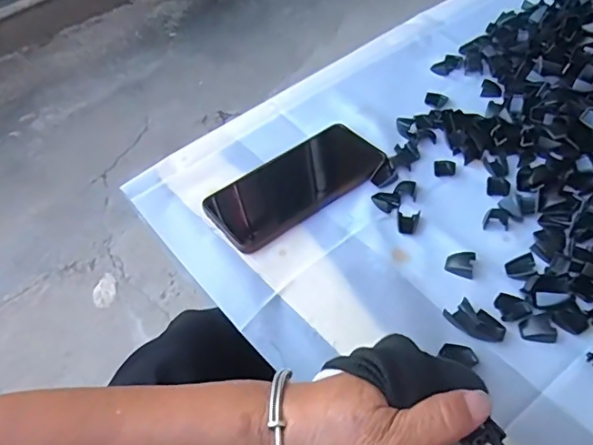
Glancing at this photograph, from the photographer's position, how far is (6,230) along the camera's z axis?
111.6 cm

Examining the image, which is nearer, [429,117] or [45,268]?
[429,117]

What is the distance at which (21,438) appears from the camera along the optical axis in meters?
0.26

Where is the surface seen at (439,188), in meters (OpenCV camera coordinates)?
(0.129, -0.030, 0.459)

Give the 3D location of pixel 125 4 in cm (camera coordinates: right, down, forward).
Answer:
(-53.2, -67.8, 161.0)

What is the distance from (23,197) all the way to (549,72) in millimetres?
1112

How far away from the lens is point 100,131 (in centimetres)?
129.5

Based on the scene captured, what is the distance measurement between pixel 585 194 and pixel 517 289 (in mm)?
123

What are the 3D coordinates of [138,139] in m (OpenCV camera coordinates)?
(-0.389, -0.204, 1.274)

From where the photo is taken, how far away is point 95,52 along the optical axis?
1510 millimetres

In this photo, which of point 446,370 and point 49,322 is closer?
point 446,370

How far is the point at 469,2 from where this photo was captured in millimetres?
660

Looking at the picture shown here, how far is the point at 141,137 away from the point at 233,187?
0.88 meters

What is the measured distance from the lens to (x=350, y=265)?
1.347 feet

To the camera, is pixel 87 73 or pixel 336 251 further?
pixel 87 73

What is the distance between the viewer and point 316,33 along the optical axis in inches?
61.13

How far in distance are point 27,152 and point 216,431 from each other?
1.24 meters

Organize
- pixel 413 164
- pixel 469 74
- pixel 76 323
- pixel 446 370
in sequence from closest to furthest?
pixel 446 370 → pixel 413 164 → pixel 469 74 → pixel 76 323

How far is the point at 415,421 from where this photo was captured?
0.777 feet

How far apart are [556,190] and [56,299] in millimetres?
918

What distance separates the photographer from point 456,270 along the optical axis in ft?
1.31

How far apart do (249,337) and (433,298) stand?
5.66 inches

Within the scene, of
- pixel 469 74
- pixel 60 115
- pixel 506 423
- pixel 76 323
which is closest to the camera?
pixel 506 423
